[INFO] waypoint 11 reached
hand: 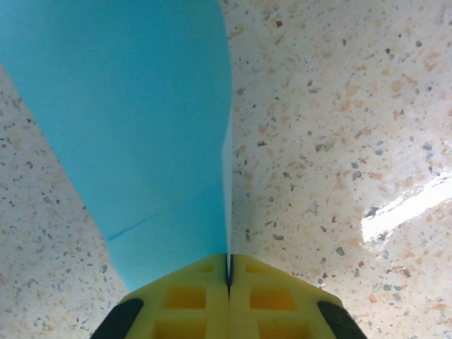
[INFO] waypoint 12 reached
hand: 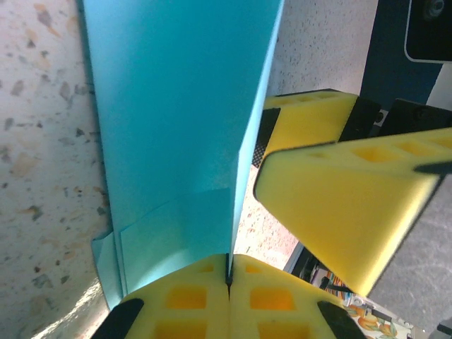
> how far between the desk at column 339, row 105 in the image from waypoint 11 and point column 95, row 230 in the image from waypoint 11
11 cm
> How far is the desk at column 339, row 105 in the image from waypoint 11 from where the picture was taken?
9 cm
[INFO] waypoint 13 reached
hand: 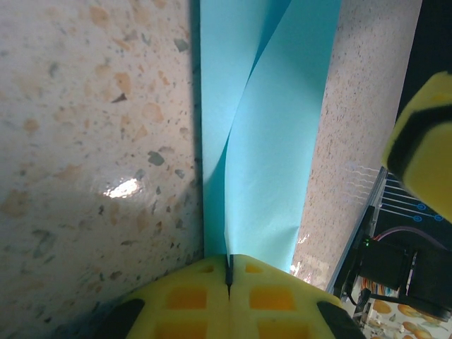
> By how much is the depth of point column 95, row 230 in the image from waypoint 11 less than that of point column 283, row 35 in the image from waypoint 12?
3 cm
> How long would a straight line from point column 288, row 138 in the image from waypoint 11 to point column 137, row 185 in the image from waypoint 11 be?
6 cm
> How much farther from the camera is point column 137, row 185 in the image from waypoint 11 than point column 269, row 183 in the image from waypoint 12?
4 cm
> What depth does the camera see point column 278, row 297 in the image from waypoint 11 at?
7 cm
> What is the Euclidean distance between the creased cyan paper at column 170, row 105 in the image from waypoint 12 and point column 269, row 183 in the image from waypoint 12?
3 cm
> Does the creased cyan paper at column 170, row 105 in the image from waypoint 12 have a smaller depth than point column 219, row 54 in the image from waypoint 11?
yes
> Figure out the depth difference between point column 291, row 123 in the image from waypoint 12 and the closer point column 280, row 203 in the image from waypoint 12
5 cm
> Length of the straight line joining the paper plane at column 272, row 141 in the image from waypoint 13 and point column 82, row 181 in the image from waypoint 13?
7 cm
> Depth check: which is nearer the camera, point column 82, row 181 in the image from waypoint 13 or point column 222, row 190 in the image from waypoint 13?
point column 82, row 181 in the image from waypoint 13
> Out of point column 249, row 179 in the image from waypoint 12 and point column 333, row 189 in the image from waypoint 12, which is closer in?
point column 333, row 189 in the image from waypoint 12
